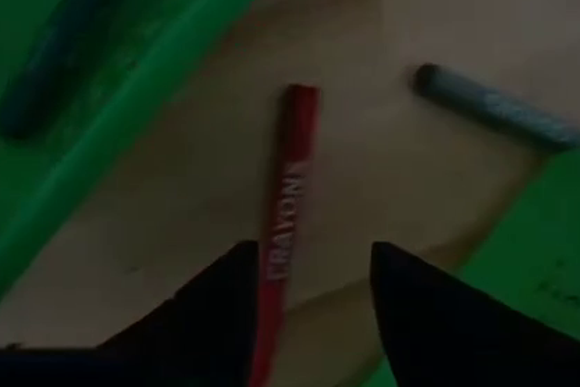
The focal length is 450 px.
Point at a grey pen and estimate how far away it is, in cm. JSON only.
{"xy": [500, 109], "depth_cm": 12.9}
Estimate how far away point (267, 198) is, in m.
0.122
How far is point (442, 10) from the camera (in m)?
0.123
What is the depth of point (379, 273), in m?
0.097
